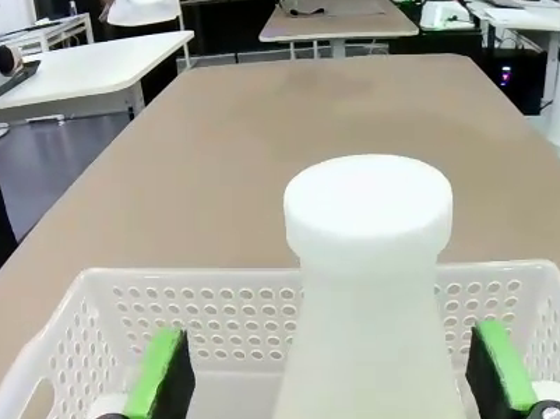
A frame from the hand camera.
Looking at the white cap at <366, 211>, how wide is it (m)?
~0.049 metres
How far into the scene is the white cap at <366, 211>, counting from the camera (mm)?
~145 millimetres
